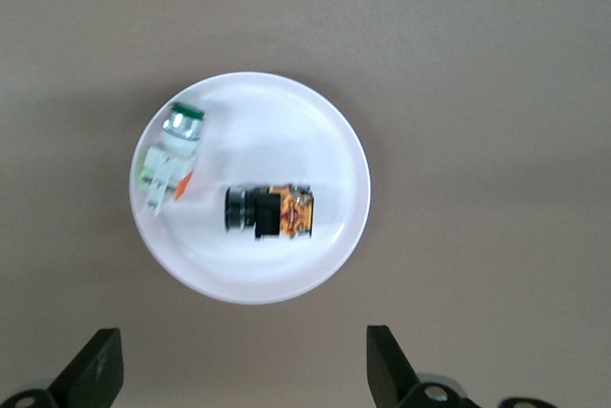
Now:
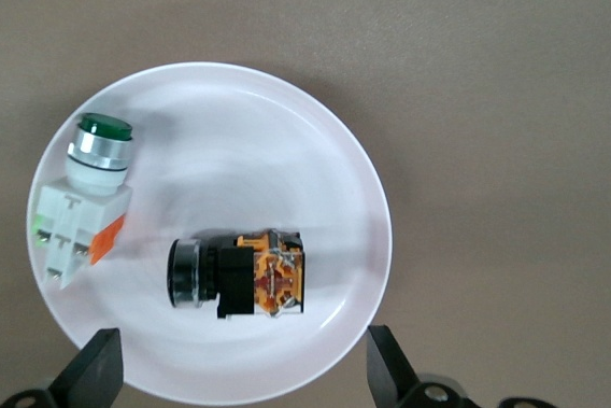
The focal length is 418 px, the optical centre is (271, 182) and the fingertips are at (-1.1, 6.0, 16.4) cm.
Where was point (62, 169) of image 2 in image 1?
[159, 137]
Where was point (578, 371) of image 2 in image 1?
[502, 287]
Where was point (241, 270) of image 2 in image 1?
[271, 208]
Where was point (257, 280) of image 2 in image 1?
[282, 215]
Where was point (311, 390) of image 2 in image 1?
[312, 295]
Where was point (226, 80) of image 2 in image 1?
[265, 83]
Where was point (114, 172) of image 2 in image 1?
[192, 141]
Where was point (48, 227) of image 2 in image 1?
[151, 175]
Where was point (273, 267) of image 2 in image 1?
[293, 206]
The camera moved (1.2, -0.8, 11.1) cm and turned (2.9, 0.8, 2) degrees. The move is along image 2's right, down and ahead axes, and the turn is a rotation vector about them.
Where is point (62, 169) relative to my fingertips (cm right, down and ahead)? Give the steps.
Match in image 1: (159, 137)
Lens distortion: small
With the camera's turn undone = (159, 137) rotated by (-2.9, -0.8, -2) degrees = (152, 162)
Parallax in x = 152 - 62 = 90 px
Pixels from centre = 152 - 271 = -119 px
Depth = (focal length × move right - pixels from centre × move ahead) / parallax = (418 × 1.2 - (-119) × 11.1) / 90 = (501.6 - (-1320.9)) / 90 = 1822.5 / 90 = 20.2 cm
Right of the camera = (x - centre x) × depth / focal length = (62 - 271) × 20.2 / 418 = -10.1 cm
Down from the camera = (y - centre y) × depth / focal length = (169 - 182) × 20.2 / 418 = -0.6 cm
From the fingertips = (right, down, depth) - fingertips = (-10.1, -0.6, 20.2) - (-1.1, 6.0, 16.4) = (-9.0, -6.6, 3.8) cm
If I closed now, would that point be between the fingertips? no
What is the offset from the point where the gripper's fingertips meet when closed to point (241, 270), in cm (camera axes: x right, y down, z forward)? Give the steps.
Match in image 1: (271, 208)
Lens distortion: small
With the camera's turn undone = (271, 208) rotated by (-2.9, -0.8, -2) degrees = (266, 229)
Parallax in y = 229 - 270 = -41 px
Pixels from centre = 229 - 182 = 47 px
Depth = (focal length × move down - pixels from centre × move ahead) / parallax = (418 × (-0.8) - 47 × 11.1) / (-41) = (-334.4 - 521.7) / (-41) = -856.1 / (-41) = 20.9 cm
Right of the camera = (x - centre x) × depth / focal length = (241 - 271) × 20.9 / 418 = -1.5 cm
Down from the camera = (y - centre y) × depth / focal length = (270 - 182) × 20.9 / 418 = 4.4 cm
From the fingertips = (right, down, depth) - fingertips = (-1.5, 4.4, 20.9) - (-1.1, 6.0, 16.4) = (-0.4, -1.6, 4.5) cm
If I closed now, would that point be between the fingertips? no
